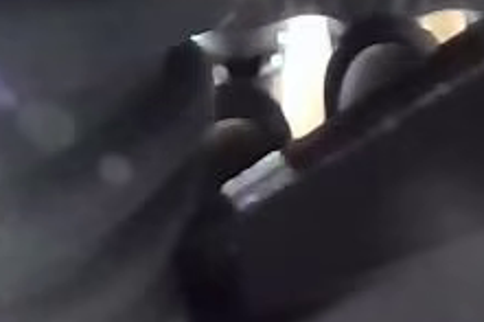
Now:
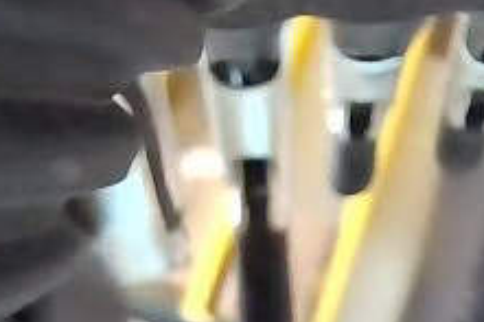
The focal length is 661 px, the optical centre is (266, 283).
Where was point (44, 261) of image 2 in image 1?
on the gripper
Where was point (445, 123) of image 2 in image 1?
moved
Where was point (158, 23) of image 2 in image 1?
on the gripper
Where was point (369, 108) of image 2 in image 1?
moved
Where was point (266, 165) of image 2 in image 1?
moved
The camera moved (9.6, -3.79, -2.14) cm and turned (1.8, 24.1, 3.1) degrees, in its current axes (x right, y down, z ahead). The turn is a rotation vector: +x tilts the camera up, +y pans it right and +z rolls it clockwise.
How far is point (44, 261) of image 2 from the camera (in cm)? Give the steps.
In image 1: it moves with the camera, so can't triangulate
Depth by eye ≈ 7.5 cm
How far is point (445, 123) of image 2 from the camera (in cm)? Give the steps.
In image 1: it moved, so can't triangulate
Depth by eye ≈ 14.6 cm
